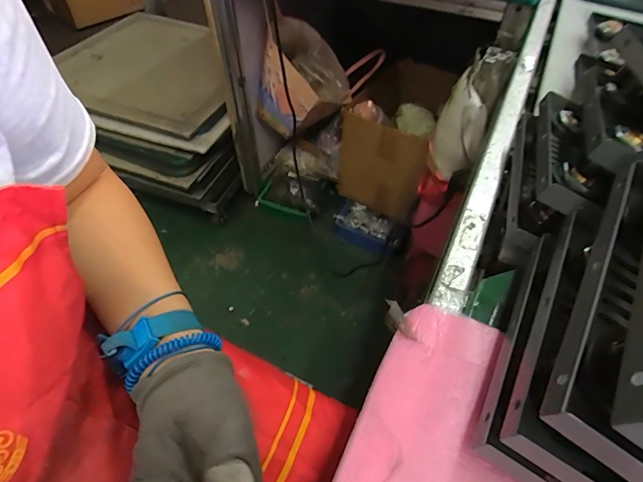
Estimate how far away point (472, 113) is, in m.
0.548
